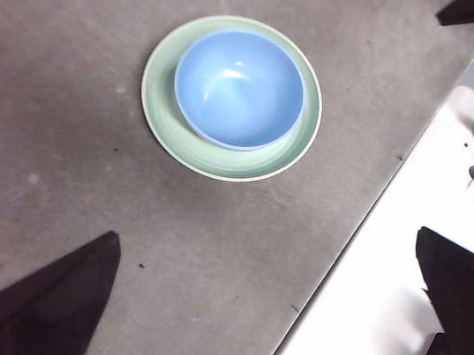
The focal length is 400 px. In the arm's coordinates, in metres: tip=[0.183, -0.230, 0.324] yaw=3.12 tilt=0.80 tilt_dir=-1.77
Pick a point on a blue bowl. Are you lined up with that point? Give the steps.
Blue bowl: pixel (238, 84)
Spot straight below the gripper: (216, 297)
Offset right in the image: about 0.012 m
Offset up in the image: about 0.231 m
Image right, in the arm's axes = (cos(yaw), sin(yaw)) = (cos(3.12), sin(3.12)) = (-1.000, 0.022)
Image up, in the arm's axes = (-sin(yaw), cos(yaw)) = (-0.022, -1.000)
Move = offset right * image right + offset up * image up = 0.012 * (-1.000, 0.022) + 0.231 * (-0.022, -1.000) = (-0.017, -0.231) m
Goal = tip + move = (0.183, -0.230) + (-0.017, -0.231) = (0.166, -0.461) m
Distance to move = sqrt((-0.017)^2 + (-0.231)^2) = 0.232 m
Lined up (within 0.02 m)? 0.232 >= 0.02, so no
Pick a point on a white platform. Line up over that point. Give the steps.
White platform: pixel (372, 308)
Spot straight below the gripper: (216, 297)
Offset right in the image: about 0.164 m
Offset up in the image: about -0.009 m
Image right, in the arm's axes = (cos(yaw), sin(yaw)) = (cos(3.12), sin(3.12)) = (-1.000, 0.022)
Image up, in the arm's axes = (-sin(yaw), cos(yaw)) = (-0.022, -1.000)
Move = offset right * image right + offset up * image up = 0.164 * (-1.000, 0.022) + (-0.009) * (-0.022, -1.000) = (-0.164, 0.013) m
Goal = tip + move = (0.183, -0.230) + (-0.164, 0.013) = (0.019, -0.217) m
Distance to move = sqrt((-0.164)^2 + 0.013^2) = 0.165 m
Lined up before moving (within 0.02 m)? 0.165 >= 0.02, so no
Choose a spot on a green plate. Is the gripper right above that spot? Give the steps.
Green plate: pixel (214, 161)
Spot straight below the gripper: (216, 297)
Offset right in the image: about -0.011 m
Offset up in the image: about 0.137 m
Image right, in the arm's axes = (cos(yaw), sin(yaw)) = (cos(3.12), sin(3.12)) = (-1.000, 0.022)
Image up, in the arm's axes = (-sin(yaw), cos(yaw)) = (-0.022, -1.000)
Move = offset right * image right + offset up * image up = -0.011 * (-1.000, 0.022) + 0.137 * (-0.022, -1.000) = (0.008, -0.137) m
Goal = tip + move = (0.183, -0.230) + (0.008, -0.137) = (0.191, -0.367) m
Distance to move = sqrt(0.008^2 + (-0.137)^2) = 0.137 m
Lined up (within 0.02 m)? 0.137 >= 0.02, so no
